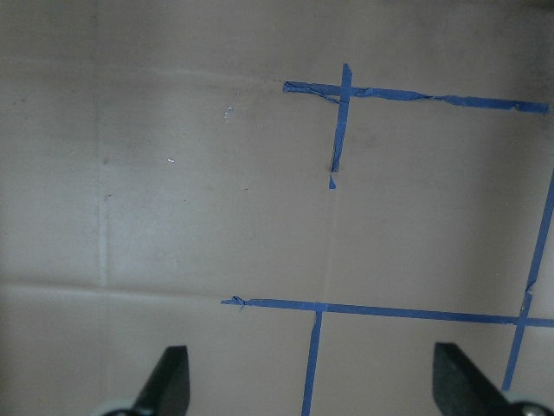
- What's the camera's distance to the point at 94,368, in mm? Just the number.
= 482
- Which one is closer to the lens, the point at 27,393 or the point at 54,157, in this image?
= point at 54,157
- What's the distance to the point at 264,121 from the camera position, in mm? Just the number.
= 420
